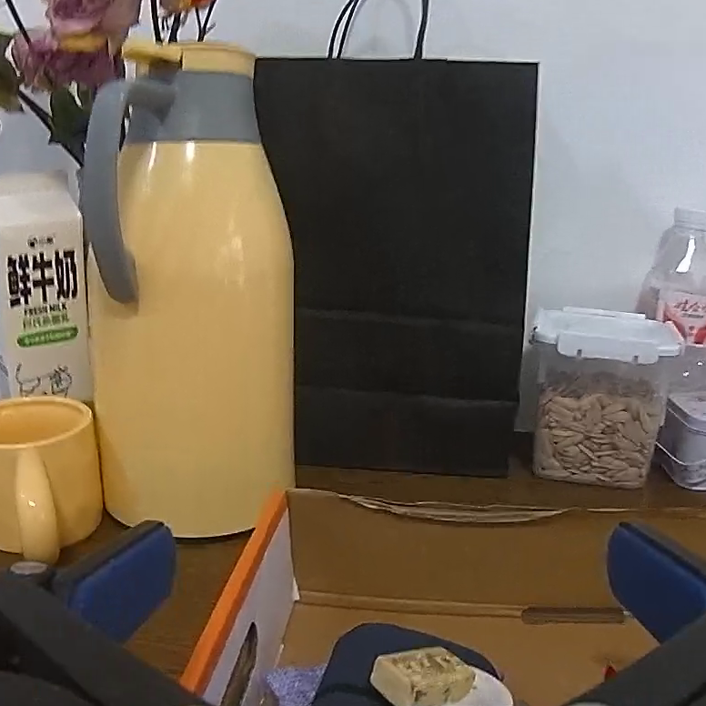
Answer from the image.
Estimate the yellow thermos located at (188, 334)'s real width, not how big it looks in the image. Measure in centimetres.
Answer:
13.1 centimetres
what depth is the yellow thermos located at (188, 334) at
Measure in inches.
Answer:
15.4 inches
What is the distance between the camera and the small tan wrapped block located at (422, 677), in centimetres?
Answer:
21.7 centimetres
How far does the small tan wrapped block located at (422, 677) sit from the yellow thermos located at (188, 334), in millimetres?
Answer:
252 millimetres
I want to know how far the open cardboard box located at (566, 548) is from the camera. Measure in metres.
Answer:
0.345 metres
